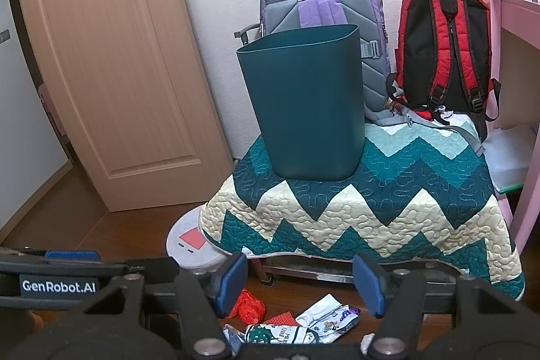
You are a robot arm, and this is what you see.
(1) Quick one: is the dark teal bin under 10 centimetres wide? (Y/N)
Solution: N
(2) Identify the one closer to the camera: the red-and-black backpack or the zigzag quilt.
Solution: The zigzag quilt
(3) Please report the distance between the lens and the dark teal bin. No need to be exact.
Solution: ~50 centimetres
